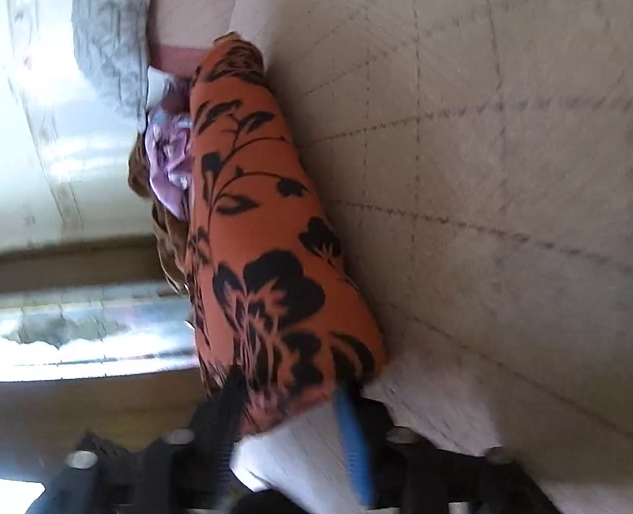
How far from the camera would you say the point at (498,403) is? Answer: 2.9 inches.
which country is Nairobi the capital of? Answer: Kenya
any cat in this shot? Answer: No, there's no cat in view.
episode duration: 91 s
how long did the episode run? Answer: 91 s
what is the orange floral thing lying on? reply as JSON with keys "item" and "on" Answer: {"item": "orange floral thing", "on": "beige quilted surface"}
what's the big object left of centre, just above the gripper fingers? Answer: It's a pillow.
